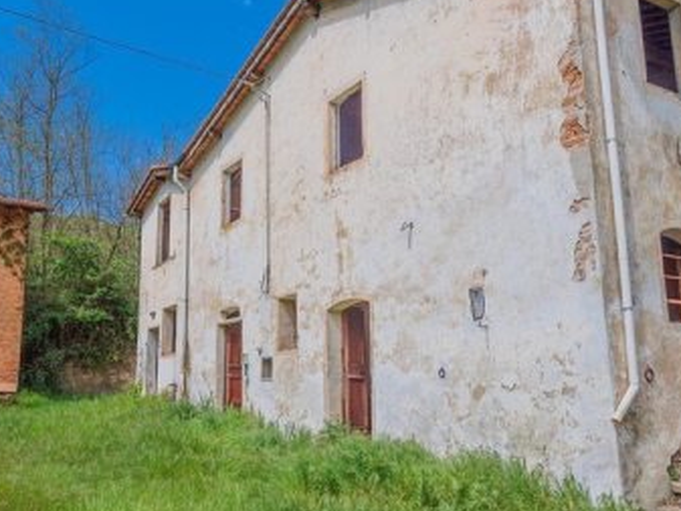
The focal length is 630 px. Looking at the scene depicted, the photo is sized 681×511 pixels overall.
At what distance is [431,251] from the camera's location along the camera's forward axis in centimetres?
800

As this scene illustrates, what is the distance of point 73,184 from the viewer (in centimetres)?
2433

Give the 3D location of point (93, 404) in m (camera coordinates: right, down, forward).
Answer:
(-5.58, 3.36, 13.63)

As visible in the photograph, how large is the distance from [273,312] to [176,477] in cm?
425

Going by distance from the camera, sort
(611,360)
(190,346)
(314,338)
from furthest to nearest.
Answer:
(190,346) → (314,338) → (611,360)

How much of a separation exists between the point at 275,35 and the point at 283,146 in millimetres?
1996

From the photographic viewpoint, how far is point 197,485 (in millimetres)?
6537

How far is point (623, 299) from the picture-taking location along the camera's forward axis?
20.6 ft

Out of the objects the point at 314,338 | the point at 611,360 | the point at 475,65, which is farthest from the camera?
the point at 314,338

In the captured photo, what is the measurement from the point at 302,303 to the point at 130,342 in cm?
1180

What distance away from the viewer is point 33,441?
9.25 metres

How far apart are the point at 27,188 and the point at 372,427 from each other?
1976cm

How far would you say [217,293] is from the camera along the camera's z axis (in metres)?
13.0

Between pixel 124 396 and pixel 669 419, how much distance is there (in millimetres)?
11936

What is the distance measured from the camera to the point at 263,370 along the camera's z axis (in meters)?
10.9

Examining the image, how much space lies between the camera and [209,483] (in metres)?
6.62

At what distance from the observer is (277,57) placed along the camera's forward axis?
469 inches

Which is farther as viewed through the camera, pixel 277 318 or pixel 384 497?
pixel 277 318

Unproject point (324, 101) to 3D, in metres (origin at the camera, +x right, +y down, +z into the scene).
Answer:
(-0.32, -2.44, 10.31)

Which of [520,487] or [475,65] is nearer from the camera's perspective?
[520,487]

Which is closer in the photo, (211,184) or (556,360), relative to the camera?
(556,360)

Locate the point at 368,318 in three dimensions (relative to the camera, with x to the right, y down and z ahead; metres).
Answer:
(0.34, 0.89, 8.82)

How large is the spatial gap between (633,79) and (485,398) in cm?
378
